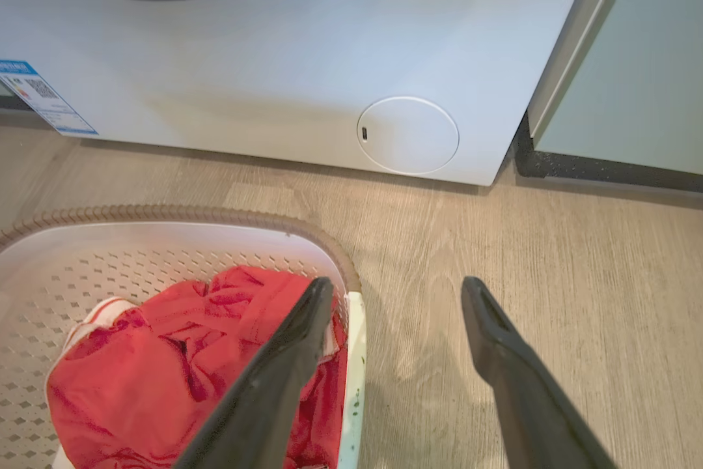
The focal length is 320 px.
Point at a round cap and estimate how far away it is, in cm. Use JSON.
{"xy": [408, 136], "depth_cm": 34.8}
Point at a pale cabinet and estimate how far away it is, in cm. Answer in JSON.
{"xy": [694, 85], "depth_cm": 26.4}
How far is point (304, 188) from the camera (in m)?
0.443
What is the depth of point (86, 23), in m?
0.276
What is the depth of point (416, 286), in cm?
38.1
